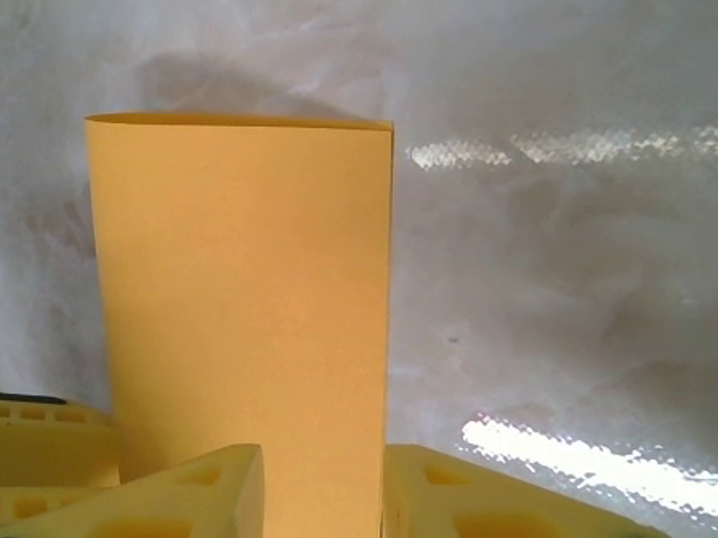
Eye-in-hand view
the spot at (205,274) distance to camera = 14.7 centimetres
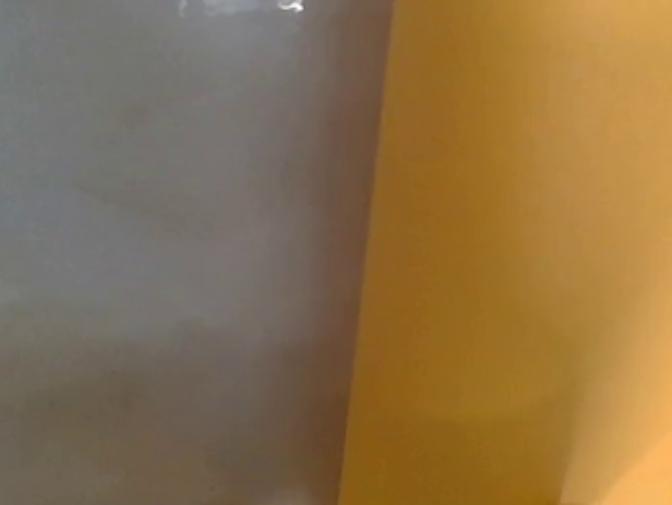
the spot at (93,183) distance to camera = 7.4 centimetres
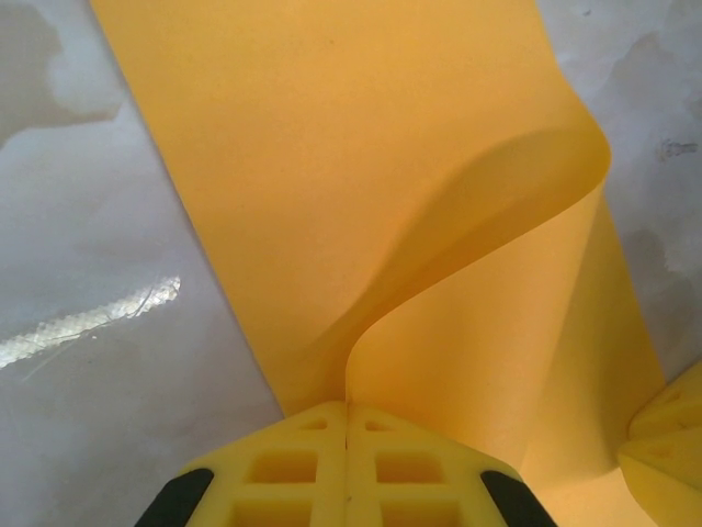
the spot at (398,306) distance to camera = 9.9 centimetres
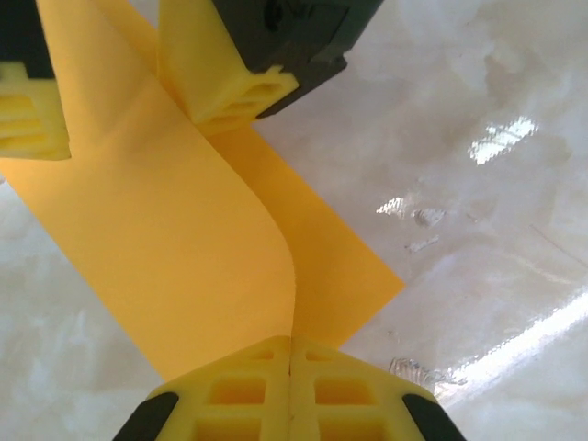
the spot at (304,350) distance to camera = 8.2 centimetres
